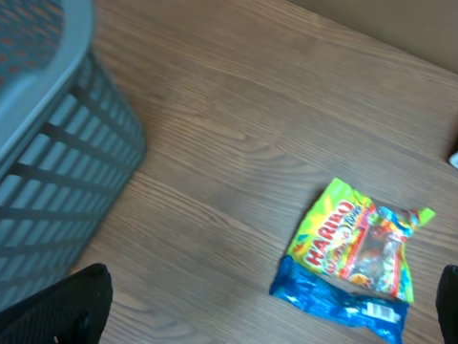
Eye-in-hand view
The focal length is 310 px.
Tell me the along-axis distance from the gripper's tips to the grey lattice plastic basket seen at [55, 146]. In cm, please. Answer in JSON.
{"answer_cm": 16.0}

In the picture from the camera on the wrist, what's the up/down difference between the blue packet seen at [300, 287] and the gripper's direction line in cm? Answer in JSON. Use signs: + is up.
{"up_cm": -24.7}

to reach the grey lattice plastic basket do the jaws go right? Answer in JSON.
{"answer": false}

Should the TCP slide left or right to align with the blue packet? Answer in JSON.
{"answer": "right"}

